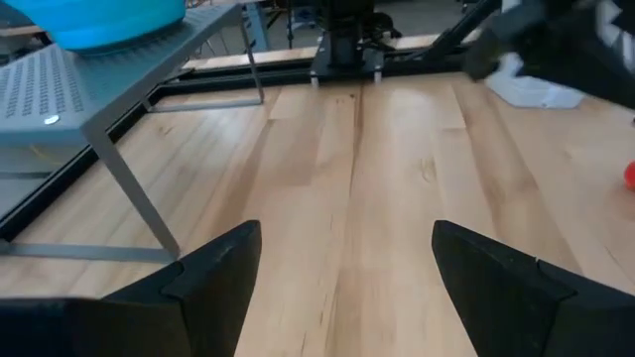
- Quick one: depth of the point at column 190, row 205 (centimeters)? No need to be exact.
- 37 cm
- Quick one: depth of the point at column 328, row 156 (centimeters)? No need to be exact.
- 40 cm
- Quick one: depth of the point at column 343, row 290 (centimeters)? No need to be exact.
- 26 cm
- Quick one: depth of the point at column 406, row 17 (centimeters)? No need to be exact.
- 318 cm
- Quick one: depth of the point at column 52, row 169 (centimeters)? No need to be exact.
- 44 cm
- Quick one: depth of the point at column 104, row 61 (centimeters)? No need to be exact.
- 31 cm
